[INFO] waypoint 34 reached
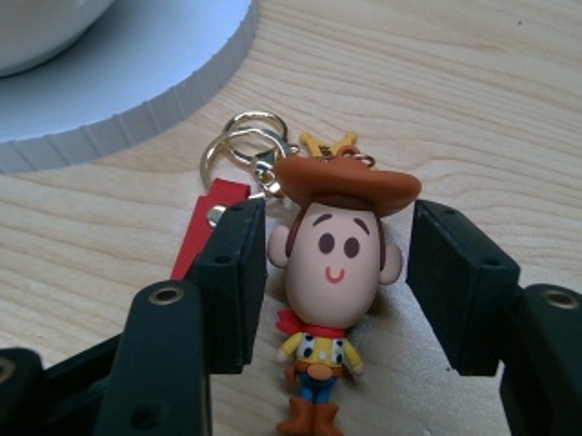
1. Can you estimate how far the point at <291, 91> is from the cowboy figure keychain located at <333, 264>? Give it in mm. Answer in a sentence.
The estimated distance from the point at <291, 91> to the cowboy figure keychain located at <333, 264> is 90 mm.
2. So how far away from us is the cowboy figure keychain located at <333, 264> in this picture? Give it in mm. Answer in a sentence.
The z-distance from the camera to the cowboy figure keychain located at <333, 264> is 84 mm.
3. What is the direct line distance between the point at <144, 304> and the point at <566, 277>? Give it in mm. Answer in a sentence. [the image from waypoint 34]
The straight-line distance between the point at <144, 304> and the point at <566, 277> is 125 mm.
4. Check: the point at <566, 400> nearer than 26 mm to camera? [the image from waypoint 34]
No.
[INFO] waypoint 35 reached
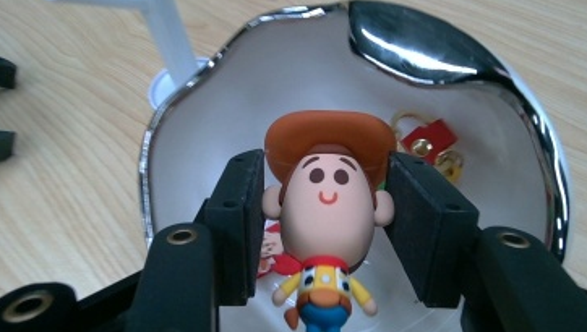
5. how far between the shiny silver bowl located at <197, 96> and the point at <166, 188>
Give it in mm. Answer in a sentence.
The distance from the shiny silver bowl located at <197, 96> to the point at <166, 188> is 37 mm.
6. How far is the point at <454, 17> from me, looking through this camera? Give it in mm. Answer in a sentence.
Along the camera's viewing axis, the point at <454, 17> is 275 mm out.
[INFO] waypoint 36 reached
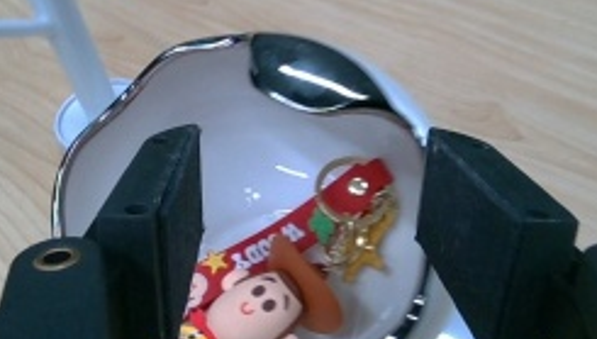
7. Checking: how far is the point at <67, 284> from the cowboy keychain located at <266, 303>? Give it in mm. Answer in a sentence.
The distance of the point at <67, 284> from the cowboy keychain located at <266, 303> is about 121 mm.
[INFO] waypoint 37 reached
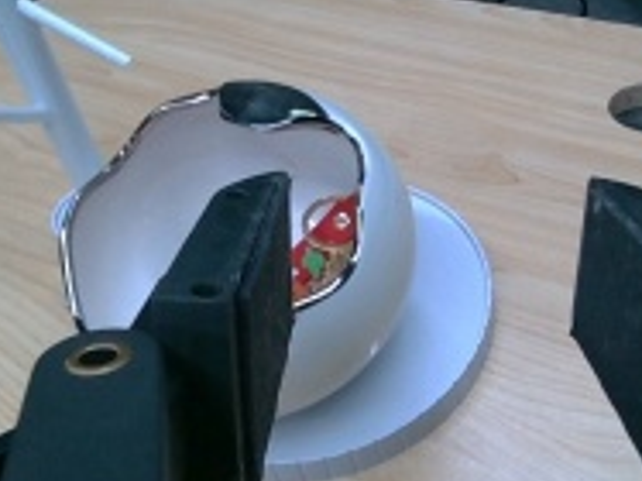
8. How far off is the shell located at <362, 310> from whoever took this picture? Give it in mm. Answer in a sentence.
Looking through the camera, the shell located at <362, 310> is about 253 mm away.
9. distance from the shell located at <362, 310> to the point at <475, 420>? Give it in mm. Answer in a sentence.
The point at <475, 420> lies at a distance from the shell located at <362, 310> of about 82 mm.
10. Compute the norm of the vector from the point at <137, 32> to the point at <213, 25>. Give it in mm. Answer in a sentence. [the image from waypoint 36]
A string stretched from the point at <137, 32> to the point at <213, 25> would measure 54 mm.
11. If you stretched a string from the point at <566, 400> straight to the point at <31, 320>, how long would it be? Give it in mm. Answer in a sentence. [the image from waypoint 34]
The actual distance between the point at <566, 400> and the point at <31, 320> is close to 123 mm.
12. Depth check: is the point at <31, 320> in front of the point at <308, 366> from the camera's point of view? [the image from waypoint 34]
No.
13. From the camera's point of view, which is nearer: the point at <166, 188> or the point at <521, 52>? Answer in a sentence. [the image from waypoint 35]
Looking at the point at <166, 188> and the point at <521, 52>, what sits nearer the lens is the point at <166, 188>.
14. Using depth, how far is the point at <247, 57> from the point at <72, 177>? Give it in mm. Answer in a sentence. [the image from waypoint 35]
The point at <247, 57> and the point at <72, 177> sit about 162 mm from each other.
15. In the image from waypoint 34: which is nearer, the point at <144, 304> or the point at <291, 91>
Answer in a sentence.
The point at <144, 304> and the point at <291, 91> differ in depth, and the closer of them is the point at <144, 304>.
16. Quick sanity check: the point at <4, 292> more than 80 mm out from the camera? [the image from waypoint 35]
Yes.
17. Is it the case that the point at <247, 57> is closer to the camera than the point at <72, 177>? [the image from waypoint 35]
Yes.
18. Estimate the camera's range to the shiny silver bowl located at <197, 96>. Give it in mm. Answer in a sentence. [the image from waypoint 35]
Measured from the camera, the shiny silver bowl located at <197, 96> is 136 mm away.
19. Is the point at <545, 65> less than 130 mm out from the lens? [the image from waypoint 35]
No.
